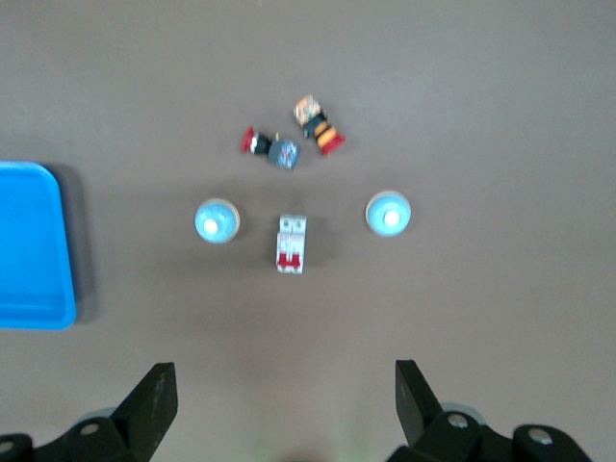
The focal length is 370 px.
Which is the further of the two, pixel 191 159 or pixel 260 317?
pixel 260 317

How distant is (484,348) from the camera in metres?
0.597

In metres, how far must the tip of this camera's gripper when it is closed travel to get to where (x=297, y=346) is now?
0.466

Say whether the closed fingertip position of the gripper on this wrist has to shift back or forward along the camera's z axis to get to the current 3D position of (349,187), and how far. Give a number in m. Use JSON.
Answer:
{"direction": "forward", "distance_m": 0.381}

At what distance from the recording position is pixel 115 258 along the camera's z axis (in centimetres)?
58.7

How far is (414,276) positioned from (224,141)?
0.349 meters

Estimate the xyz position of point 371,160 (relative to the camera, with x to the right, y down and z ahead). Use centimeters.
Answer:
(8.7, -10.4, 53.5)

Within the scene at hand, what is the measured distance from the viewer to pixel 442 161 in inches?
20.88

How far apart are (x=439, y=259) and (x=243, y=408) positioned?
0.418 m

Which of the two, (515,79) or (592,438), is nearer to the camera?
(515,79)

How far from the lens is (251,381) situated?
63.2 cm

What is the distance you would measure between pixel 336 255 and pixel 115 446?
19.11 inches

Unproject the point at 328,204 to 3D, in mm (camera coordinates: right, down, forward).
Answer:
(27, -41, 553)

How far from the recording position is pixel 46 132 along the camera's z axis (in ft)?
1.782

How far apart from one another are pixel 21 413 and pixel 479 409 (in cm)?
81.1

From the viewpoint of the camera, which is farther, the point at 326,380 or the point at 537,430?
the point at 326,380

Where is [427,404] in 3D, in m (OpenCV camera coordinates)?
(0.037, 0.053, 0.115)

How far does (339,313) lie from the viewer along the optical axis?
59.4 cm

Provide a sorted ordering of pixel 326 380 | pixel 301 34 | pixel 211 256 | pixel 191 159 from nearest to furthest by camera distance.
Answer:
pixel 301 34 → pixel 191 159 → pixel 211 256 → pixel 326 380

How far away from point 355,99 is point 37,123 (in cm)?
46.5

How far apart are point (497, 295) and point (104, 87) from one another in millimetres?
659

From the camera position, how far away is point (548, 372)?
1.978ft

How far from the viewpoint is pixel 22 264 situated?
0.593 m

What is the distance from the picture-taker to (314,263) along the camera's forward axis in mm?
576

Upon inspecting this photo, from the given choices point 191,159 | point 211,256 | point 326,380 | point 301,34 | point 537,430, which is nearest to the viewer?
point 537,430

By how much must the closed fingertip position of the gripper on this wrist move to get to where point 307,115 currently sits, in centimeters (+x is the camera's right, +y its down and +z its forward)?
(0.7, -21.5, 33.3)

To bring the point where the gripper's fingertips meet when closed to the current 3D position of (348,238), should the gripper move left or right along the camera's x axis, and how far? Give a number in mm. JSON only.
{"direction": "right", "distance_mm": 69}
